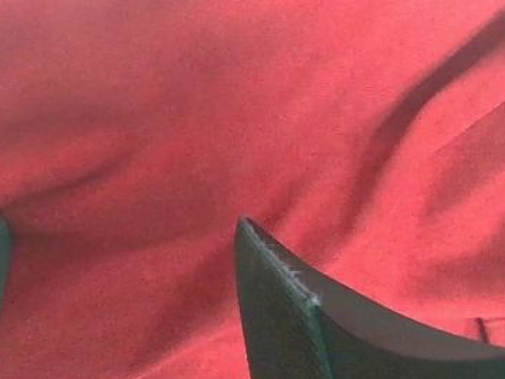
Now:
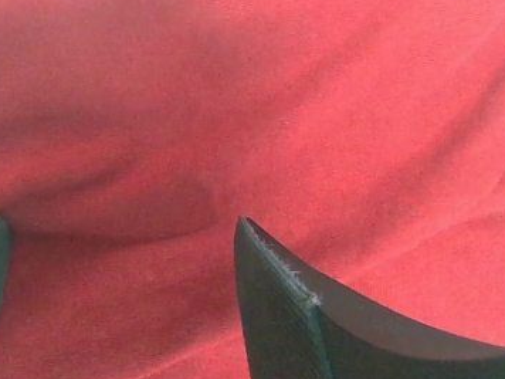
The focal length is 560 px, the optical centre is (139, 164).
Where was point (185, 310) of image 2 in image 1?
[185, 307]
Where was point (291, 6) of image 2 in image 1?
[289, 1]
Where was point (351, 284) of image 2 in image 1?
[352, 281]
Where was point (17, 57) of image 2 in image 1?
[15, 54]
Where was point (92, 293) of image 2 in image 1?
[92, 290]
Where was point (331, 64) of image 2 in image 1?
[329, 59]
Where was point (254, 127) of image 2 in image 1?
[253, 122]
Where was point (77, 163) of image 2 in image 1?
[75, 160]
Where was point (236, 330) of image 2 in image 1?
[237, 327]
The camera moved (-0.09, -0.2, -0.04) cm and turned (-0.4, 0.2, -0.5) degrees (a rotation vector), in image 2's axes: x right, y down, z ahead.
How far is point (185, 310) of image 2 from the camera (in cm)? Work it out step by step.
Same point in image 1: (185, 307)
Lens distortion: small
Without the rotation = (185, 307) rotated by (0.4, -0.2, 0.5) degrees = (182, 303)
Shift in y = 303 - 310 = -7 px, too small to triangulate
Depth by eye ~ 17.2 cm
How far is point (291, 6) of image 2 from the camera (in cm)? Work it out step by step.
Same point in image 1: (289, 1)
Lens distortion: small
Without the rotation = (289, 1) rotated by (0.4, -0.2, 0.5) degrees = (289, -2)
Shift in y = -2 - 6 = -8 px, too small to triangulate
Depth by eye ~ 15.6 cm
